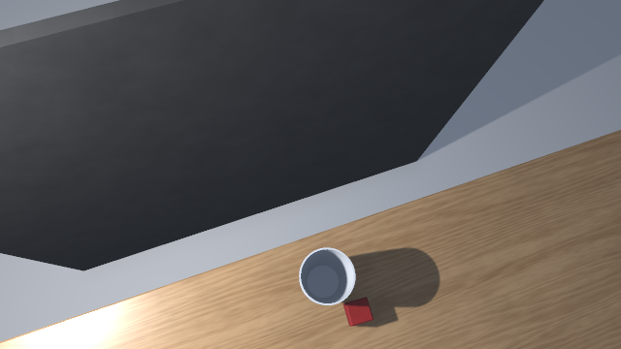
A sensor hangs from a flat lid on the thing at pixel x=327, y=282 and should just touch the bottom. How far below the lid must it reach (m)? 0.080 m.
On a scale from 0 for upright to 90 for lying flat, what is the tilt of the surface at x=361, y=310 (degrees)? 90 degrees.
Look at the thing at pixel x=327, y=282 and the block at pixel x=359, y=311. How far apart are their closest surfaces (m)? 0.010 m.
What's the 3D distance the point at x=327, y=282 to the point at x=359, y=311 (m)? 0.056 m.
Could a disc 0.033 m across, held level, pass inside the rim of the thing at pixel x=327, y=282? Yes.
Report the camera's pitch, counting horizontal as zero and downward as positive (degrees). 72 degrees.
